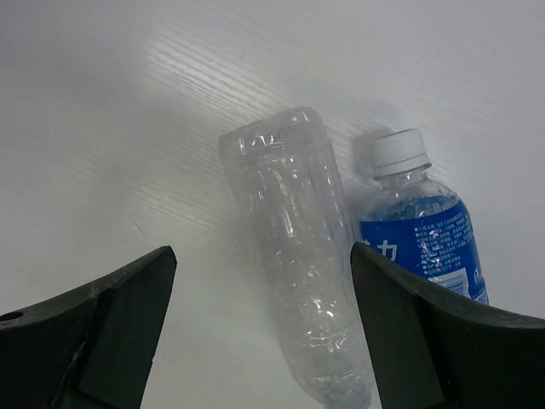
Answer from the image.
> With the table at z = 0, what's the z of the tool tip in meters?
Approx. 0.082m.
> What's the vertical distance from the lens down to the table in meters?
Approx. 0.224m.
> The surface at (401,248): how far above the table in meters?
Approx. 0.053m.
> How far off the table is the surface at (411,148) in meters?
Approx. 0.040m.
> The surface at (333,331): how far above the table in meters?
Approx. 0.015m.
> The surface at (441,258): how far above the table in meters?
Approx. 0.061m.
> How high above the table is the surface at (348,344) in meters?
Approx. 0.019m.
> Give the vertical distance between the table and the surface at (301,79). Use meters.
Approx. 0.000m.
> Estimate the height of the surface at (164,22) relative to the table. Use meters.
Approx. 0.000m.
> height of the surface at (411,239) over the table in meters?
Approx. 0.056m.
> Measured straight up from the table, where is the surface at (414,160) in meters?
Approx. 0.041m.
